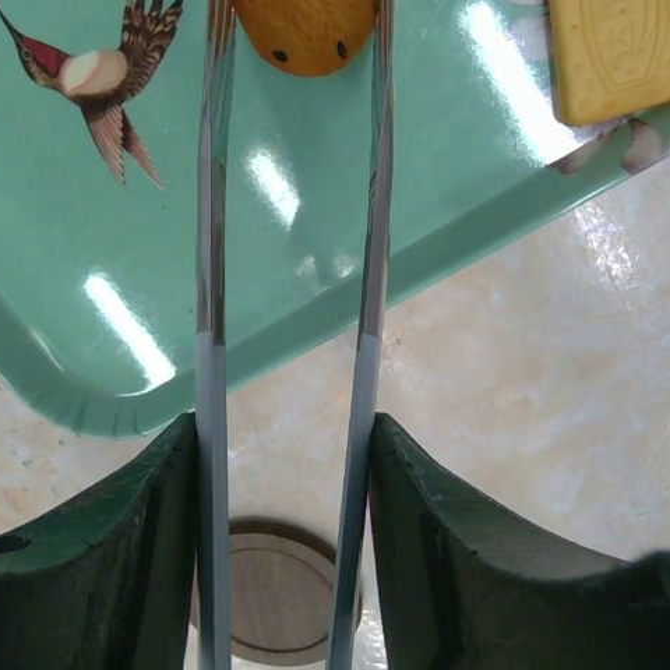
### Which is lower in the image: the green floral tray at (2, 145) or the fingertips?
The fingertips.

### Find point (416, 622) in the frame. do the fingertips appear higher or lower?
Higher.

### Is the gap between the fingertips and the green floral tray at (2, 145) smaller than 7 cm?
No.

